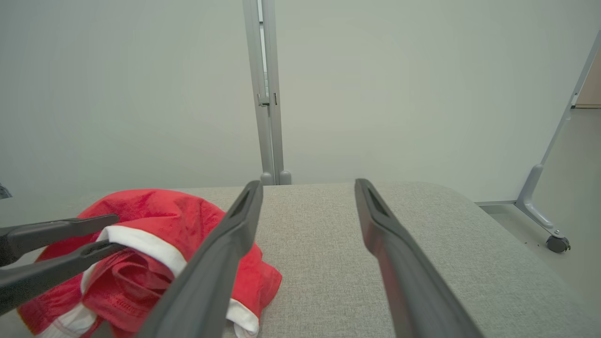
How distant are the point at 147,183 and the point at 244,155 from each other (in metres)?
0.337

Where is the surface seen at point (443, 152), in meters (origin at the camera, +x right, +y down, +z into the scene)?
(0.465, -0.047, 0.746)

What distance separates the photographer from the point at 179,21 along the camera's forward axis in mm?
556

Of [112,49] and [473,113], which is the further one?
[473,113]

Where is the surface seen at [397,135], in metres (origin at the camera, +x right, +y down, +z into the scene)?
(0.302, -0.096, 0.715)

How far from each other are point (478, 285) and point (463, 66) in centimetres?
60.8

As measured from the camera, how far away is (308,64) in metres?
0.618

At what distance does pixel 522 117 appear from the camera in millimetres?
699

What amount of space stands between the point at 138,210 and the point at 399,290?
226 millimetres

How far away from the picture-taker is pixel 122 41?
565 mm

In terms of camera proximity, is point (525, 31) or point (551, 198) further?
point (551, 198)

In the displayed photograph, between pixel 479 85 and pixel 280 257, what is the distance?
0.740 meters

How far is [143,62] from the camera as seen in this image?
591 millimetres

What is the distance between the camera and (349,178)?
0.774m

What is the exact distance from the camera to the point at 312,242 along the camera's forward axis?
31.6 cm

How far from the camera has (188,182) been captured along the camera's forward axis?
2.468ft

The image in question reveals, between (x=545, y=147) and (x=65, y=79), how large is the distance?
1478 millimetres

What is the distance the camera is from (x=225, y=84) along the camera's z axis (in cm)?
62.7

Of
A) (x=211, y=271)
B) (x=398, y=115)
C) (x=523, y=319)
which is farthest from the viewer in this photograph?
(x=398, y=115)

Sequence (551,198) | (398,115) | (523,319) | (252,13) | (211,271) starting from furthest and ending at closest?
1. (551,198)
2. (398,115)
3. (252,13)
4. (523,319)
5. (211,271)

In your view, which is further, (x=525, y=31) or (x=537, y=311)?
(x=525, y=31)

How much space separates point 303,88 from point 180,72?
0.331m

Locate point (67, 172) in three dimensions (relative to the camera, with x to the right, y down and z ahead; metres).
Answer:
(-0.749, 0.020, 0.715)
